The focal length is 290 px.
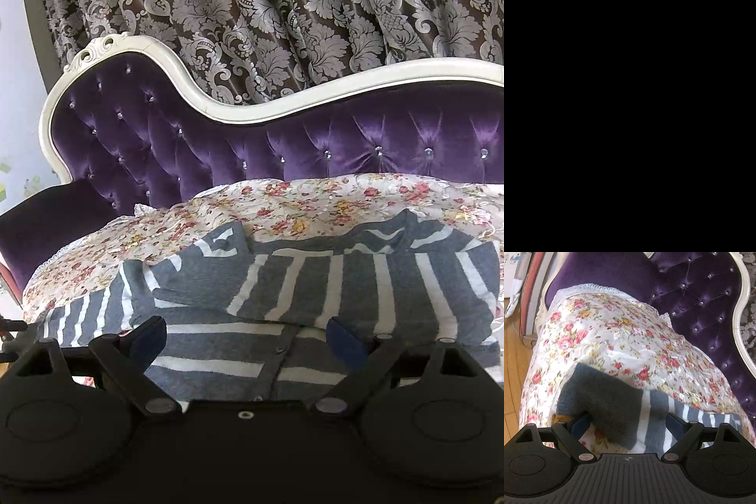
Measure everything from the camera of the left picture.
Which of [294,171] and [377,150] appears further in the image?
[294,171]

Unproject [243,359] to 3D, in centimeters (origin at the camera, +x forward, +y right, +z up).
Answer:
(20.2, -0.7, -7.9)

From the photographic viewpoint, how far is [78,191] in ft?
2.23

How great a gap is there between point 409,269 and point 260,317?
5.38 inches

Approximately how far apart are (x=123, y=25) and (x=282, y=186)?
0.69 m

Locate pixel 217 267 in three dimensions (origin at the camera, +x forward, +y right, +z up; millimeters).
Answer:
(316, -38, -17)

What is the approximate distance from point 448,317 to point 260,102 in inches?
22.40

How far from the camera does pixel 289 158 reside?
0.53m

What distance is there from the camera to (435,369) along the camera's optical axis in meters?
0.06

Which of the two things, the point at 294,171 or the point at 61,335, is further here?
the point at 294,171

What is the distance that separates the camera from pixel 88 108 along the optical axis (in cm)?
63.3

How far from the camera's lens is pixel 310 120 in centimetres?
47.5

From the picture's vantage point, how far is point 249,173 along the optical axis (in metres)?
0.60

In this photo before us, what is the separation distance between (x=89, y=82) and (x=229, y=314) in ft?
2.56

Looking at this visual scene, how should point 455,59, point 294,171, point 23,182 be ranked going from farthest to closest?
point 23,182 → point 294,171 → point 455,59

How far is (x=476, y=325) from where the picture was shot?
155 millimetres

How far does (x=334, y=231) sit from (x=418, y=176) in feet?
0.61

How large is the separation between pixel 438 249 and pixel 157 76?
2.306ft

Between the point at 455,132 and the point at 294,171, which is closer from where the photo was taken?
the point at 455,132

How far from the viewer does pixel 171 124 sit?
636mm

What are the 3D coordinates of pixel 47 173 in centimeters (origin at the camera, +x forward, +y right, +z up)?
(75.9, -67.6, 26.3)

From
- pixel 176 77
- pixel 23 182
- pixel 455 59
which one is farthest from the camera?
pixel 23 182

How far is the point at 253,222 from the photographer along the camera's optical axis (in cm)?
43.4
